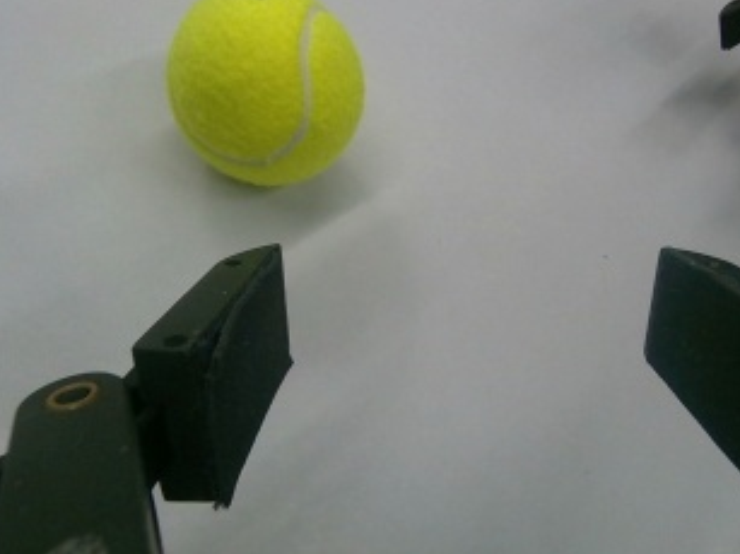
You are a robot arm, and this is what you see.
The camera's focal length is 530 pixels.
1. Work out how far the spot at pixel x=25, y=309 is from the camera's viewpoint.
16.8 centimetres from the camera.
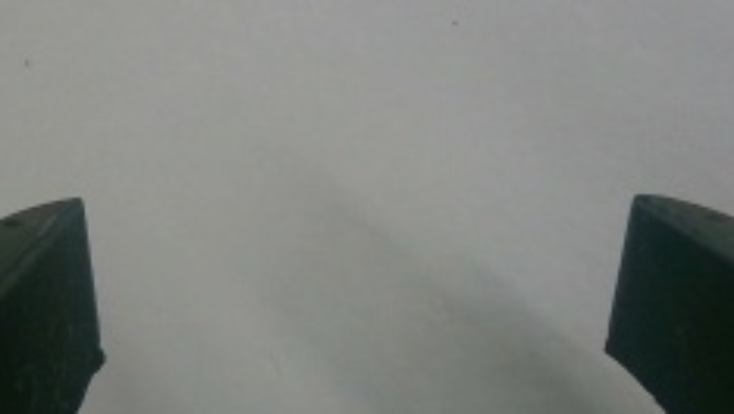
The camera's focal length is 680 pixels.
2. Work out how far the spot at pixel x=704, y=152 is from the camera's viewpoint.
14.2 centimetres from the camera.
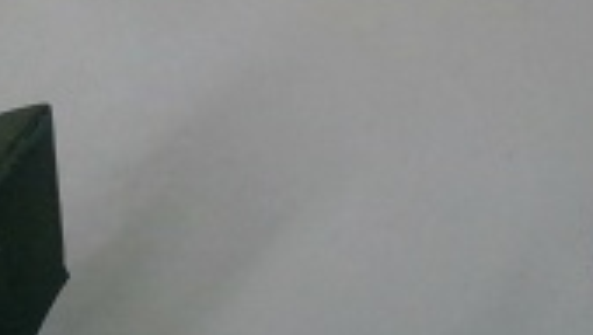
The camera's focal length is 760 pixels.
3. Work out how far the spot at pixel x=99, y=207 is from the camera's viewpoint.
14.4 centimetres from the camera.
